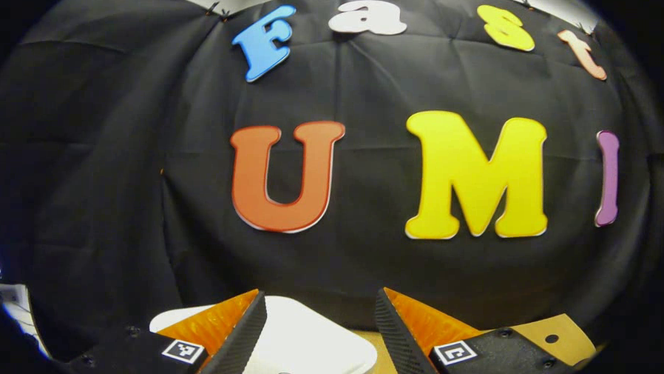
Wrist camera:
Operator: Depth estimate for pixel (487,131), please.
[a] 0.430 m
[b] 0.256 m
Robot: [a] 0.430 m
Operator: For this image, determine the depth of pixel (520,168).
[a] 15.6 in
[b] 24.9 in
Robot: [a] 15.6 in
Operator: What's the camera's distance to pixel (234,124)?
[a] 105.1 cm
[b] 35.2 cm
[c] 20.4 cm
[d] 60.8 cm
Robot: [d] 60.8 cm
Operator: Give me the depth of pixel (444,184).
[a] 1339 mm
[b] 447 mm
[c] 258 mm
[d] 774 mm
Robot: [b] 447 mm
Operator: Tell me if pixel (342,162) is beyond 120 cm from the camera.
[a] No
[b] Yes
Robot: [a] No
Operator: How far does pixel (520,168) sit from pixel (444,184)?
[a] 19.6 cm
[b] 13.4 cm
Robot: [a] 19.6 cm
